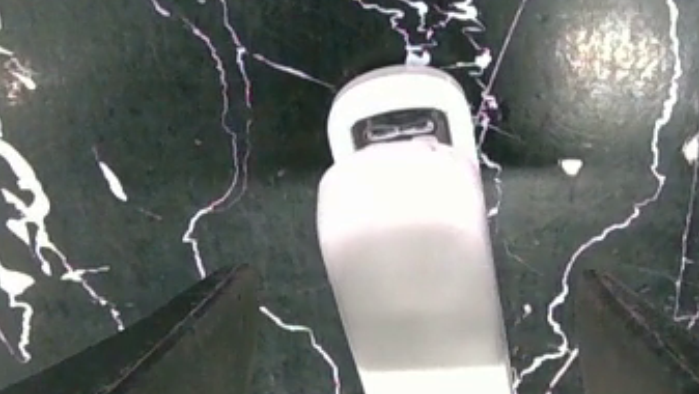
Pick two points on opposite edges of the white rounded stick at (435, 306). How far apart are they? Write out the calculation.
Actual span ≈ 2.7 cm
Edge pixels: (342, 321), (498, 296)
Span in pixels = √((498 − 342)² + (321 − 296)²) = 158 px
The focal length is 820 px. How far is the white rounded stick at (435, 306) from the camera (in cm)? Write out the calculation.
Depth = focal length × actual span / span in pixels = 820 × 2.7 / 158 = 14.0 cm
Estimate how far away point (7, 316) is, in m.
0.199
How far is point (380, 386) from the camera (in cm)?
15.1
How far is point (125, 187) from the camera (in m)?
0.183
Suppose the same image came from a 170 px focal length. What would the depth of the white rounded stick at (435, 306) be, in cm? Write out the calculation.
Depth = focal length × actual span / span in pixels = 170 × 2.7 / 158 = 2.9 cm
